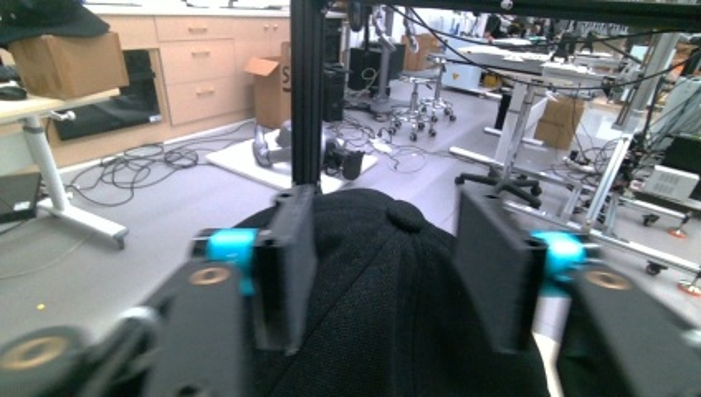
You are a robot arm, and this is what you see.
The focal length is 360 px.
From this vantage point, how far off is point 564,138?
1) 5.0 m 2) 1.9 m 3) 1.1 m 4) 3.0 m
Answer: 4
Measure the straight-line distance from point 169,159 to point 564,138.
1) 2.1 m 2) 3.1 m
Answer: 2
Which is nearer to the camera, would you say: point 20,52 or point 169,159?
1) point 20,52 2) point 169,159
Answer: 1
Which one is more in the foreground, point 60,153 or point 38,320?
1) point 38,320 2) point 60,153
Answer: 1
Find the real distance, not the image one, between point 60,153 and point 673,182.
1) 3.8 m 2) 5.4 m 3) 2.6 m
Answer: 1
What's the z-distance of point 673,182 from the camera?
1) 1.3 m 2) 0.7 m 3) 2.3 m 4) 0.4 m
Answer: 3
